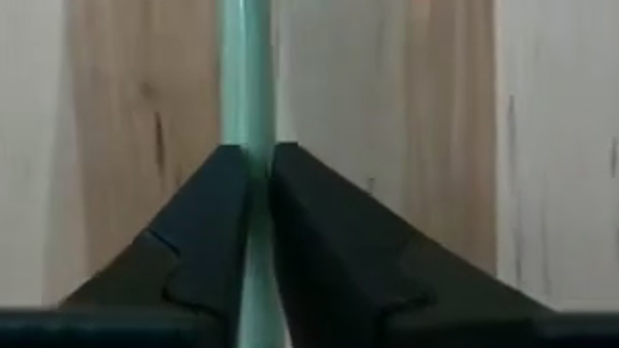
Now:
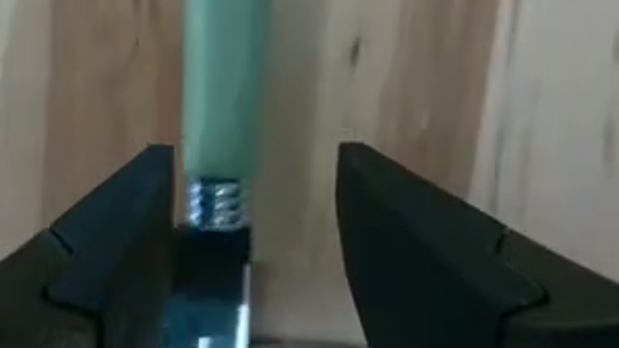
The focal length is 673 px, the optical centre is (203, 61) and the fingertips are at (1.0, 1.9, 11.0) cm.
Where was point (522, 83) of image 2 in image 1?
[530, 200]
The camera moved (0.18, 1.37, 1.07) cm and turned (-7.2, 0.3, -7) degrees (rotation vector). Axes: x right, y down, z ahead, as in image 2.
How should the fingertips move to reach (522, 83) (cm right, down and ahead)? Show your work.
In image 1: (530, 200)
Lens distortion: small
Corrected for the turn = (530, 200) rotated by (7.2, -0.3, 7) degrees = (505, 151)
Disparity in y = 151 - 83 = 68 px
Pixels from centre = 151 - 61 = 90 px
Depth = (focal length × move down - pixels from centre × move ahead) / disparity = (673 × 1.37 - 90 × 1.07) / 68 = (922.01 - 96.3) / 68 = 825.71 / 68 = 12.1 cm
Right of the camera = (x - centre x) × depth / focal length = (522 - 203) × 12.1 / 673 = 5.7 cm
Down from the camera = (y - centre y) × depth / focal length = (83 - 61) × 12.1 / 673 = 0.4 cm
Offset = (right, down, depth) - fingertips = (5.7, 0.4, 12.1) - (1.0, 1.9, 11.0) = (4.7, -1.5, 1.1) cm
Would the fingertips close on that exact spot? no
